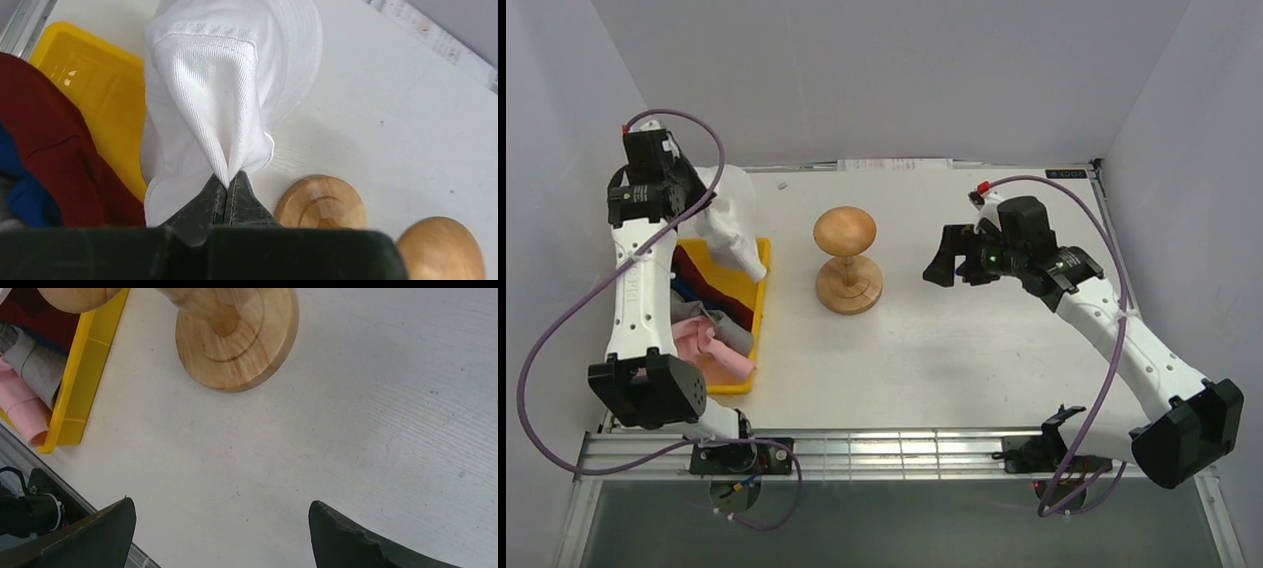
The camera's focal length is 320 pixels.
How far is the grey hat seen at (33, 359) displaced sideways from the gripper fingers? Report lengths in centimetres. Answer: Around 26.9 centimetres to the left.
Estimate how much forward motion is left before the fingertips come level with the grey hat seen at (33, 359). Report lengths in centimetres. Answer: 30.7 centimetres along the approach axis.
